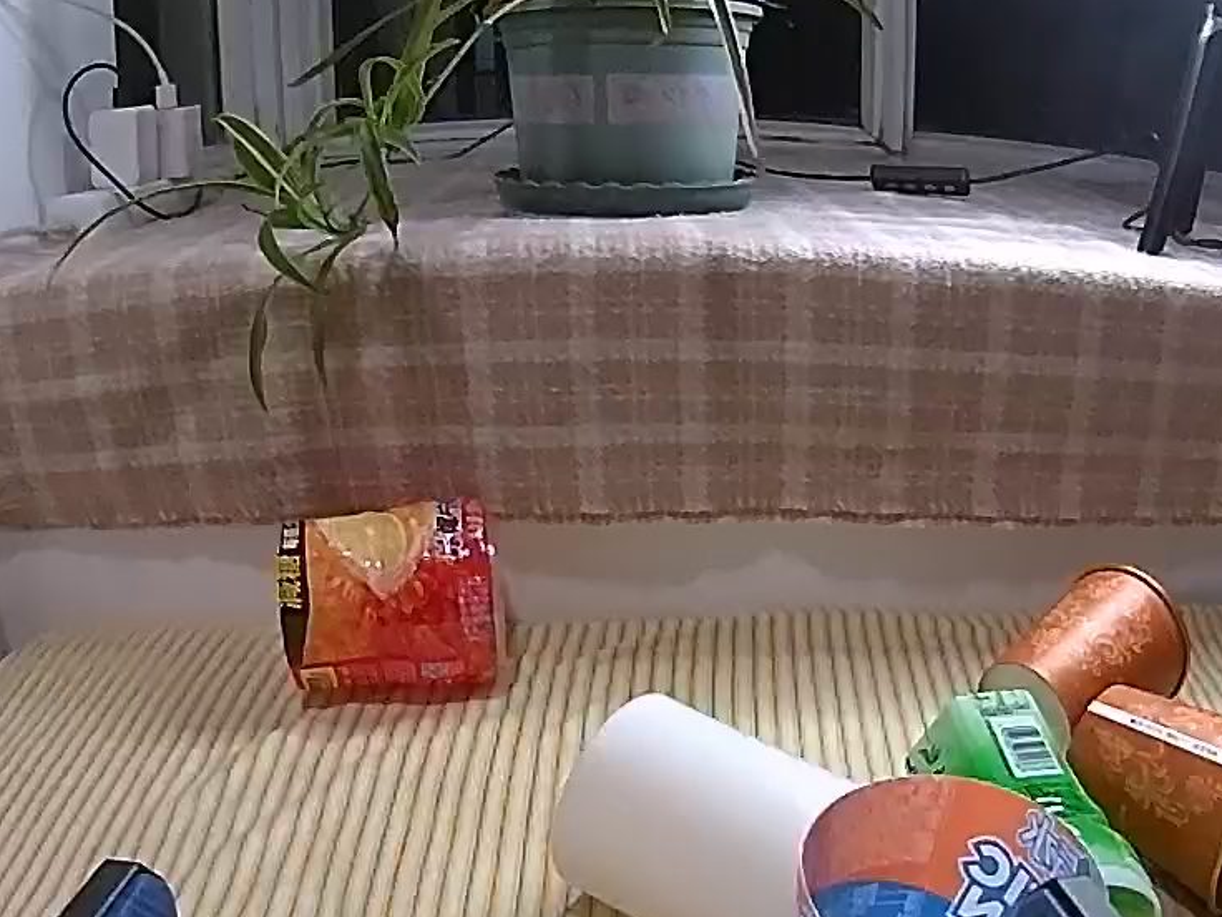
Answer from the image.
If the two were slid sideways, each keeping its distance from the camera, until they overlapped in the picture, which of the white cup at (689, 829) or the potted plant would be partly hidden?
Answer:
The potted plant.
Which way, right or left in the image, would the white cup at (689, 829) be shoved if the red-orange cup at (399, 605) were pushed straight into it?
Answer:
Right.
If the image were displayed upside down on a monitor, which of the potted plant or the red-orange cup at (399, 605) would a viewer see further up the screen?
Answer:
The red-orange cup.
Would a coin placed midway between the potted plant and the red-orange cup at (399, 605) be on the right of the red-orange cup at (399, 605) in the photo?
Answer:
Yes.
